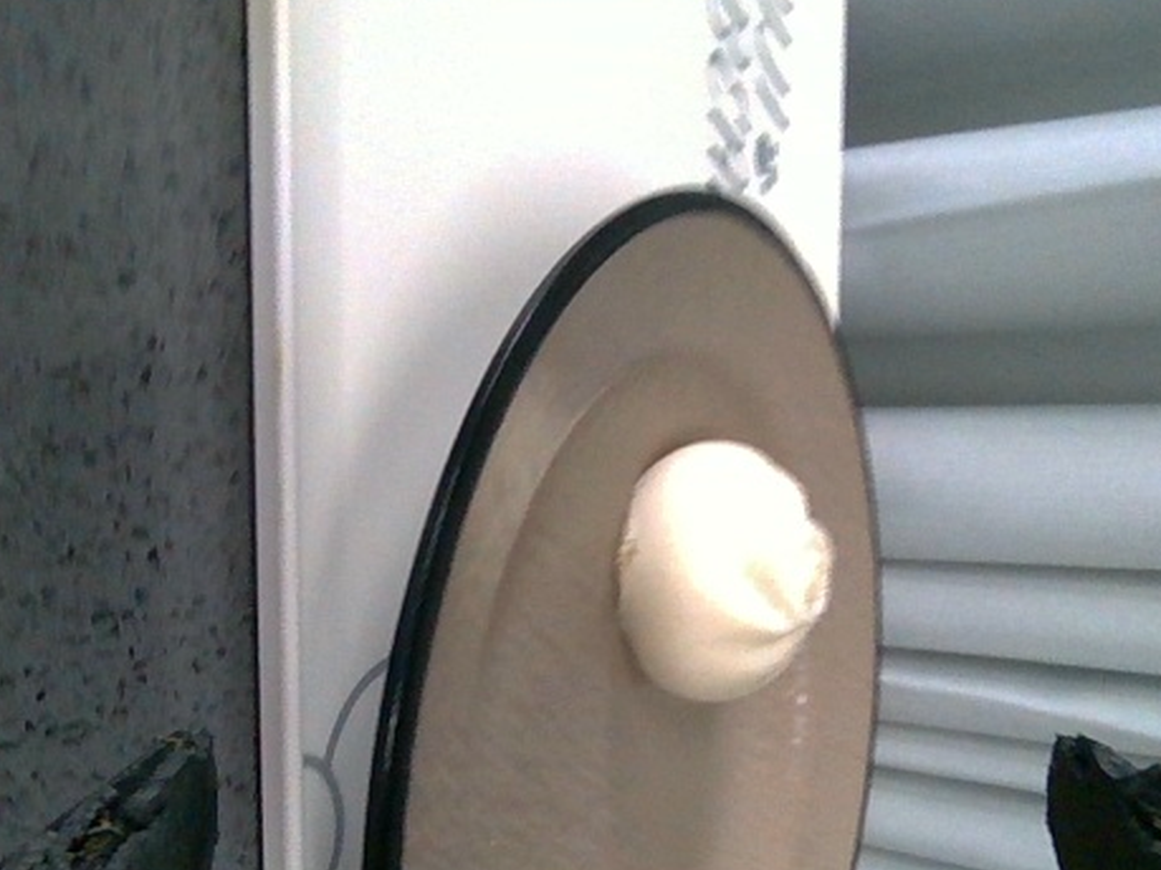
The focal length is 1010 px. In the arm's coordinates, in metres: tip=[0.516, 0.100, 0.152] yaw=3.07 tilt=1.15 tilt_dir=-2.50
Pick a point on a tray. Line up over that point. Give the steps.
Tray: at (456, 226)
Going straight down, the gripper lands at: (57, 720)
Error right in the image ~ 0.076 m
Error up in the image ~ 0.101 m
Image right, in the arm's axes = (cos(yaw), sin(yaw)) = (cos(3.07), sin(3.07)) = (-0.997, 0.072)
Image up, in the arm's axes = (-sin(yaw), cos(yaw)) = (-0.072, -0.997)
Move = error right * image right + error up * image up = 0.076 * (-0.997, 0.072) + 0.101 * (-0.072, -0.997) = (-0.083, -0.095) m
Goal = tip + move = (0.516, 0.100) + (-0.083, -0.095) = (0.433, 0.005) m
Distance to move = sqrt((-0.083)**2 + (-0.095)**2) = 0.126 m
Lined up to begin with (within 0.02 m)? 0.126 >= 0.02, so no
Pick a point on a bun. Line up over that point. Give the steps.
Bun: at (727, 567)
Going straight down, the gripper lands at: (57, 720)
Error right in the image ~ 0.109 m
Error up in the image ~ 0.030 m
Image right, in the arm's axes = (cos(yaw), sin(yaw)) = (cos(3.07), sin(3.07)) = (-0.997, 0.072)
Image up, in the arm's axes = (-sin(yaw), cos(yaw)) = (-0.072, -0.997)
Move = error right * image right + error up * image up = 0.109 * (-0.997, 0.072) + 0.030 * (-0.072, -0.997) = (-0.111, -0.022) m
Goal = tip + move = (0.516, 0.100) + (-0.111, -0.022) = (0.405, 0.078) m
Distance to move = sqrt((-0.111)**2 + (-0.022)**2) = 0.113 m
Lined up to begin with (within 0.02 m)? 0.113 >= 0.02, so no
